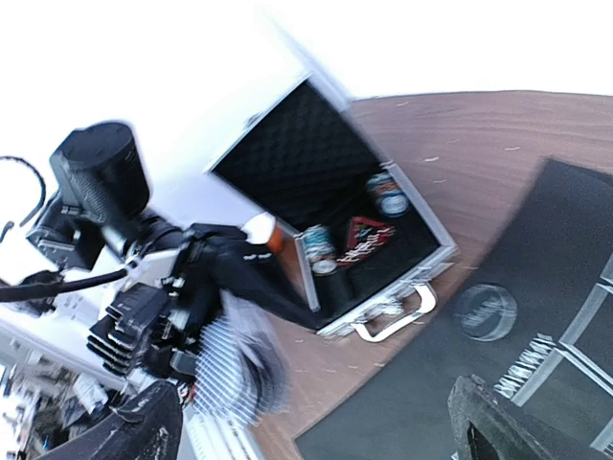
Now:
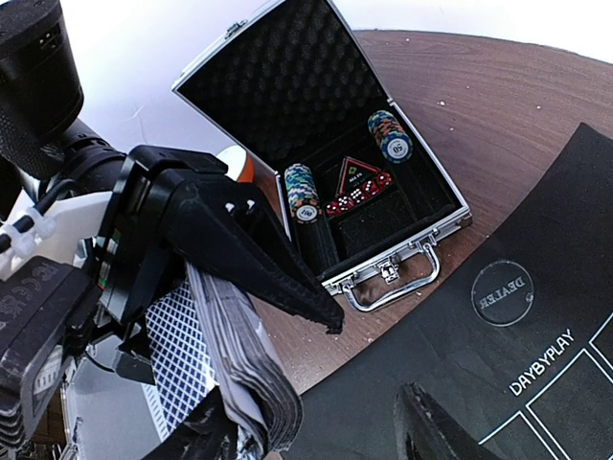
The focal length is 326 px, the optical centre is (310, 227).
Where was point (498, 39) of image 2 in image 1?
[477, 92]
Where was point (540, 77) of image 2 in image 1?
[513, 120]
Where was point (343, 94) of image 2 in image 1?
[346, 164]
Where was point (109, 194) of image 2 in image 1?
[178, 250]
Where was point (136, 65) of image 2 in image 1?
[170, 147]
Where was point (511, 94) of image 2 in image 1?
[489, 141]
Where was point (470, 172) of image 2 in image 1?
[456, 217]
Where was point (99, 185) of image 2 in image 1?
[167, 246]
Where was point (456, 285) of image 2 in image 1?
[447, 311]
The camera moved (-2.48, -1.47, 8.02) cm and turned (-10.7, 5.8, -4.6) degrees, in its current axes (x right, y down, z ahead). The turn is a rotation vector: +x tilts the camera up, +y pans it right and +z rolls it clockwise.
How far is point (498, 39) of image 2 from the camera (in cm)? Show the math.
Match in image 1: (477, 92)
Lens distortion: too large to triangulate
Estimated depth ≈ 40.4 cm
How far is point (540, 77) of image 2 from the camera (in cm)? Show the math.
Match in image 1: (513, 120)
Lens distortion: too large to triangulate
Estimated depth ≈ 33.2 cm
